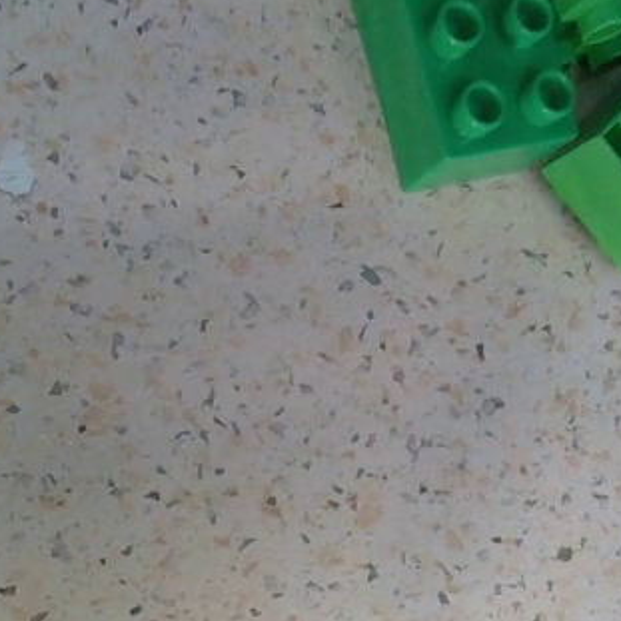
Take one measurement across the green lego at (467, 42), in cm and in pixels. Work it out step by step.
Real size ~ 3.6 cm
Endpoints: (371, 69), (554, 19)
Size in the image = sqrt((554 - 371)**2 + (69 - 19)**2) = 190 px
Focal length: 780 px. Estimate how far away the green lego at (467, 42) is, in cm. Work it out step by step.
Distance = focal length * real size / size in the image = 780 * 3.6 / 190 = 14.8 cm
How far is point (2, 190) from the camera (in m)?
0.144
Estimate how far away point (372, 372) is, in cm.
16.1
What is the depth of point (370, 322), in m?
0.162
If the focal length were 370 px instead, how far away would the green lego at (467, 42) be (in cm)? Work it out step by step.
Distance = focal length * real size / size in the image = 370 * 3.6 / 190 = 7.0 cm
